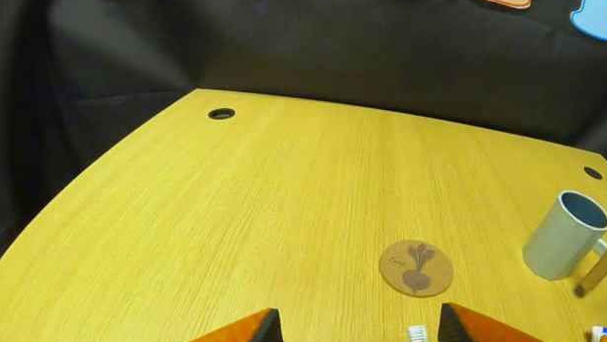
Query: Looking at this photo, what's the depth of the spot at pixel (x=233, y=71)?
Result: 66.2 centimetres.
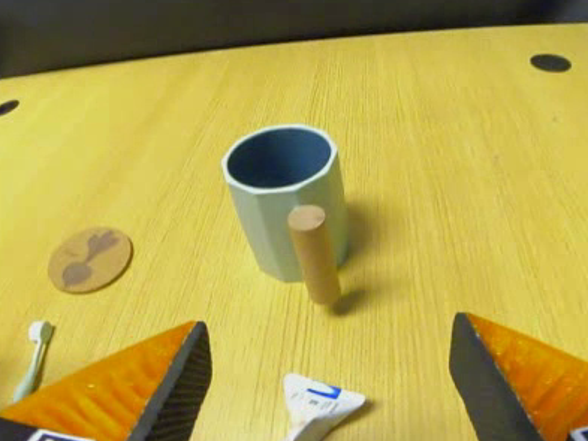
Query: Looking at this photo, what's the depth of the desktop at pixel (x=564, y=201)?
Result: 35.4 centimetres.
